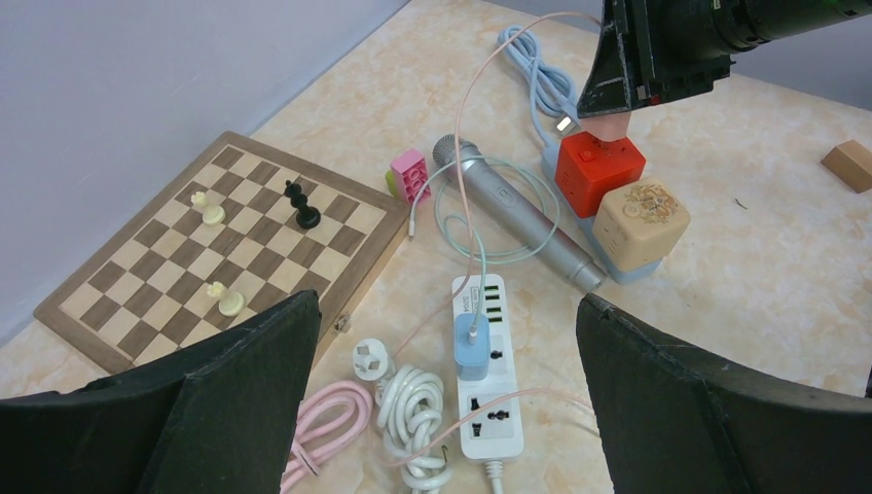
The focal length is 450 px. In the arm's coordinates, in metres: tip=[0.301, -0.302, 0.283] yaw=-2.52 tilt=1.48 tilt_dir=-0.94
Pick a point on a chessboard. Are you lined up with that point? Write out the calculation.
Chessboard: at (132, 309)
Spot straight below the gripper: (478, 445)
Gap right in the image ~ -0.340 m
Gap up in the image ~ 0.129 m
Image right, in the arm's axes = (cos(yaw), sin(yaw)) = (cos(-2.52), sin(-2.52)) = (-0.813, -0.582)
Image up, in the arm's axes = (-sin(yaw), cos(yaw)) = (0.582, -0.813)
Move = gap right * image right + gap up * image up = -0.340 * (-0.813, -0.582) + 0.129 * (0.582, -0.813) = (0.351, 0.093) m
New position = tip + move = (0.301, -0.302) + (0.351, 0.093) = (0.652, -0.209) m
Distance to move = sqrt(0.351**2 + 0.093**2) = 0.363 m
Lined up (within 0.02 m)? 0.363 >= 0.02, so no
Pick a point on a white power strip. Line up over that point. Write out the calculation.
White power strip: at (492, 432)
Spot straight below the gripper: (478, 445)
Gap right in the image ~ 0.010 m
Gap up in the image ~ 0.009 m
Image right, in the arm's axes = (cos(yaw), sin(yaw)) = (cos(-2.52), sin(-2.52)) = (-0.813, -0.582)
Image up, in the arm's axes = (-sin(yaw), cos(yaw)) = (0.582, -0.813)
Move = gap right * image right + gap up * image up = 0.010 * (-0.813, -0.582) + 0.009 * (0.582, -0.813) = (-0.003, -0.013) m
New position = tip + move = (0.301, -0.302) + (-0.003, -0.013) = (0.298, -0.315) m
Distance to move = sqrt((-0.003)**2 + (-0.013)**2) = 0.013 m
Lined up before moving (within 0.02 m)? 0.013 < 0.02, so yes
